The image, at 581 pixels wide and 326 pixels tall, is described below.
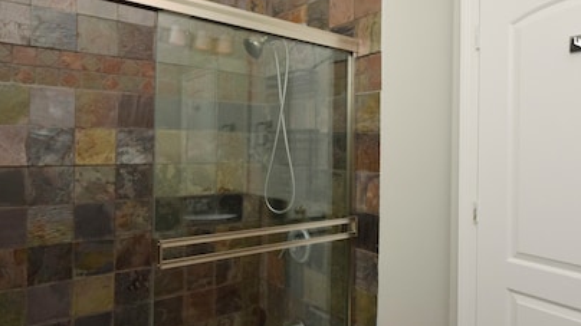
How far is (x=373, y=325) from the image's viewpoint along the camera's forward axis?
1479 millimetres

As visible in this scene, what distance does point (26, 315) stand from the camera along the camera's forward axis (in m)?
1.61

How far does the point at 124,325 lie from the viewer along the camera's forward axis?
1802mm

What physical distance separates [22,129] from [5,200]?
0.28 metres

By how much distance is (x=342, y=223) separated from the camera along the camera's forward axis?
5.21 feet

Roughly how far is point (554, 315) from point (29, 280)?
199 centimetres

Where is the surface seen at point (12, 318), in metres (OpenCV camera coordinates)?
(-1.08, 0.60, 1.58)

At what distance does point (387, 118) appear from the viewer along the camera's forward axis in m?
1.44

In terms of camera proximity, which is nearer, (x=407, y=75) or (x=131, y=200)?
(x=407, y=75)

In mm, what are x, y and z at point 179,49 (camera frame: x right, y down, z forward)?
(-360, -373, 1249)

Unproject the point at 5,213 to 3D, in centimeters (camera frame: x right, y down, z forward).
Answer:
(-110, 19, 155)

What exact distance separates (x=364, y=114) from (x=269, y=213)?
0.54 meters

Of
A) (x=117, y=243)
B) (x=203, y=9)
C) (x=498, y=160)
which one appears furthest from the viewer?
(x=117, y=243)

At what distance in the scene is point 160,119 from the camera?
4.14ft

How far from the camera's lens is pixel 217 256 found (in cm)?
138

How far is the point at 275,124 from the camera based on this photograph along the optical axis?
1.54 meters

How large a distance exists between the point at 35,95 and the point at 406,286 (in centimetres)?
167

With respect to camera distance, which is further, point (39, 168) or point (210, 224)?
point (39, 168)

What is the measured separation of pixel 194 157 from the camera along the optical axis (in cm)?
134

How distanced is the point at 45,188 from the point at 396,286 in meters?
1.46

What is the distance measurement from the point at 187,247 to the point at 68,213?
69 centimetres

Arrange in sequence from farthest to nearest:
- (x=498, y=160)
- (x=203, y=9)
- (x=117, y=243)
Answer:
(x=117, y=243) → (x=498, y=160) → (x=203, y=9)
